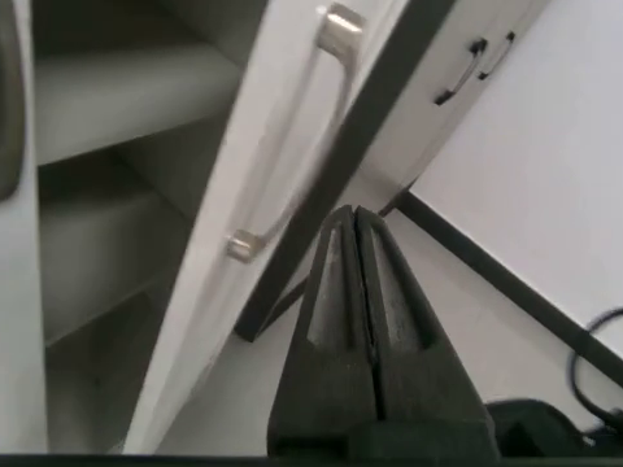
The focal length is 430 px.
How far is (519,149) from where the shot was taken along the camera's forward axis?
99.3 cm

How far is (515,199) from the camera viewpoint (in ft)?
3.396

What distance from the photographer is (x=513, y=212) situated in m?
1.045

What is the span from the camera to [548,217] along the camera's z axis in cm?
103.1

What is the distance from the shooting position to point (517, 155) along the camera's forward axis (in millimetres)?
999
